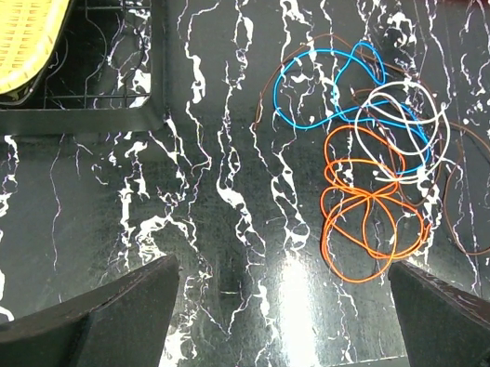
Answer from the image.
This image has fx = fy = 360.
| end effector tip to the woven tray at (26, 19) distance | 32cm |
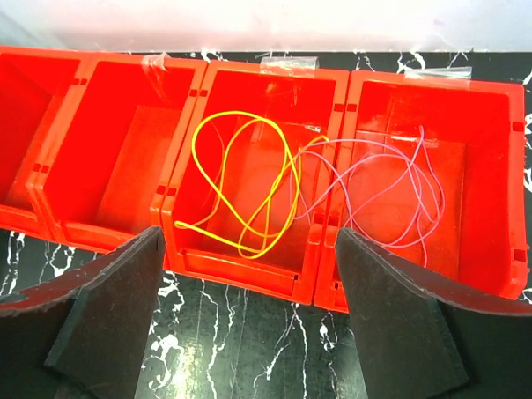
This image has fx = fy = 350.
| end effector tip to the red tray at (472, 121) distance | 23cm |
